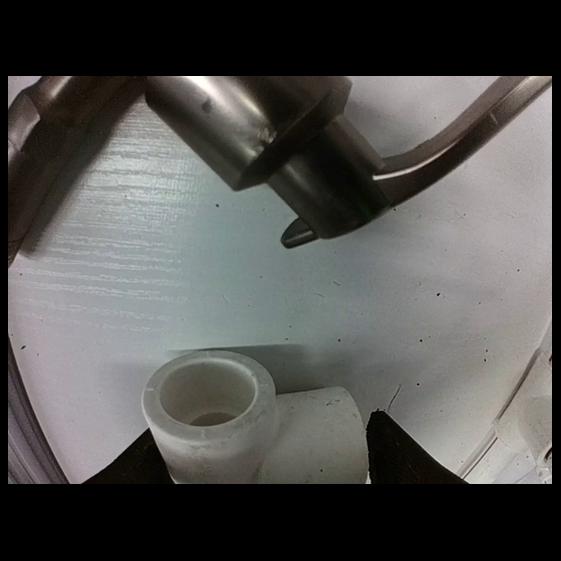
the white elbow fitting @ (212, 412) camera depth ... 8 cm
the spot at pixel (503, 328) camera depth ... 11 cm
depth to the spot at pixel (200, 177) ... 7 cm
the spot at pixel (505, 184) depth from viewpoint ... 8 cm
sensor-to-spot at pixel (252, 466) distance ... 6 cm
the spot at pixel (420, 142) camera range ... 7 cm
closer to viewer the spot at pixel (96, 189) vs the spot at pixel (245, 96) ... the spot at pixel (245, 96)
